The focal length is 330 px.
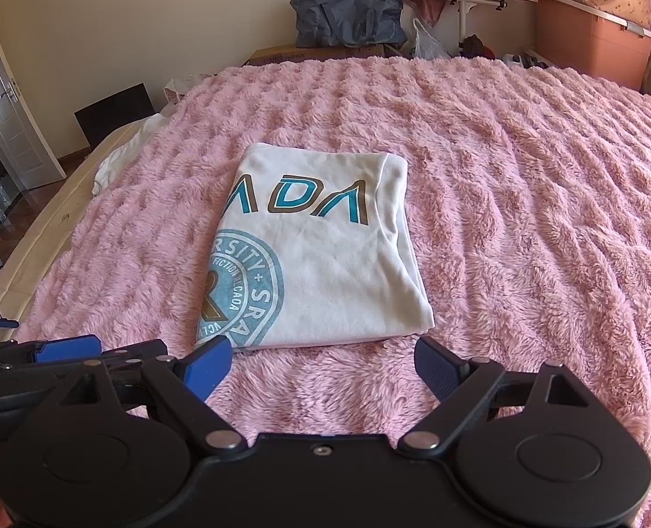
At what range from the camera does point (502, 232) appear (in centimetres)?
39.4

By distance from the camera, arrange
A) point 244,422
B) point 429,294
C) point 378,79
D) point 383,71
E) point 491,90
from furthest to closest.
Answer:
point 383,71, point 378,79, point 491,90, point 429,294, point 244,422

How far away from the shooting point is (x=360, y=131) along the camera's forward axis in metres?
0.555

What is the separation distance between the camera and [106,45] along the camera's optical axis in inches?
57.77

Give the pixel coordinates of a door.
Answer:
(15, 123)

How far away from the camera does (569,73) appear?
0.704 meters

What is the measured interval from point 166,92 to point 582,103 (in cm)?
197.2

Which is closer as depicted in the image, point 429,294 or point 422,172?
point 429,294

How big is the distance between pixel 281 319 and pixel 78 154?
2798 mm

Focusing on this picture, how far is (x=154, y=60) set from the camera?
1.589 meters

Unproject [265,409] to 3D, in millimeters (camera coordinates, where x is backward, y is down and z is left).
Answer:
(-295, 139, 57)

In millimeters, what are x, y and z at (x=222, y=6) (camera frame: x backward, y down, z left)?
(-1368, -1419, 562)

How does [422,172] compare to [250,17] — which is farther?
[250,17]

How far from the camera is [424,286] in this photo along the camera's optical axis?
354mm

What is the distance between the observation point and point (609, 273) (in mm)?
309

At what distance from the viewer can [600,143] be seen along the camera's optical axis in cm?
45.4

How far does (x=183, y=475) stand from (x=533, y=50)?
2.045 metres

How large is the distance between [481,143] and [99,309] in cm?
65.0
